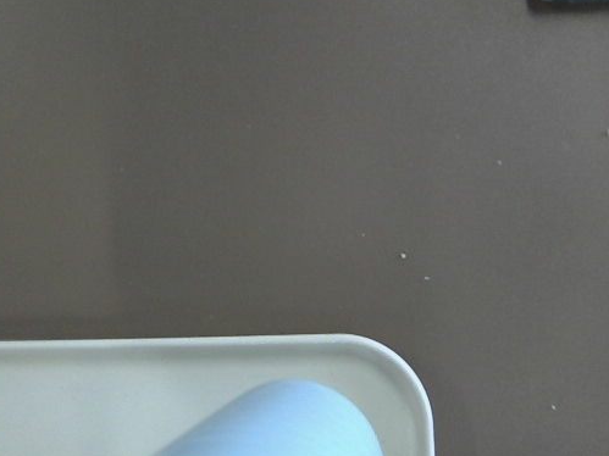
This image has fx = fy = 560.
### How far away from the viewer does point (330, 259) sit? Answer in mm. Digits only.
236

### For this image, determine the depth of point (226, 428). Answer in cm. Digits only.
18.5

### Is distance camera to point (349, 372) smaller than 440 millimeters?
yes

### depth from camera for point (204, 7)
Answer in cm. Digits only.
24.9

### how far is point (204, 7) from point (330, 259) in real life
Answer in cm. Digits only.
12.4

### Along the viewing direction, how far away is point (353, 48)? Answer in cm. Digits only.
23.8

